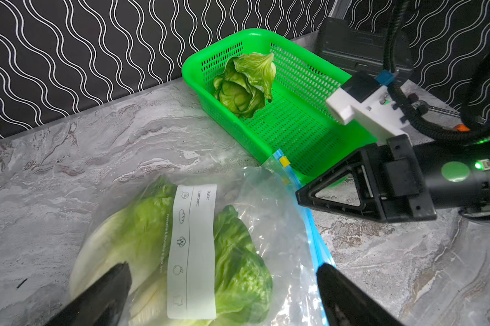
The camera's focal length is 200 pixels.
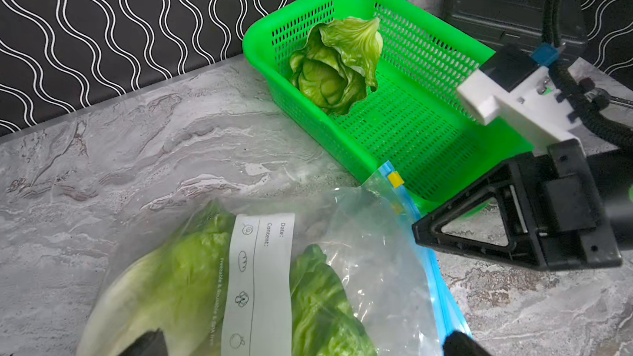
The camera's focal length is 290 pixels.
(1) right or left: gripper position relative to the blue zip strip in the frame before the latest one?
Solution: left
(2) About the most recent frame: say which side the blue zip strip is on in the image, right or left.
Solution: right
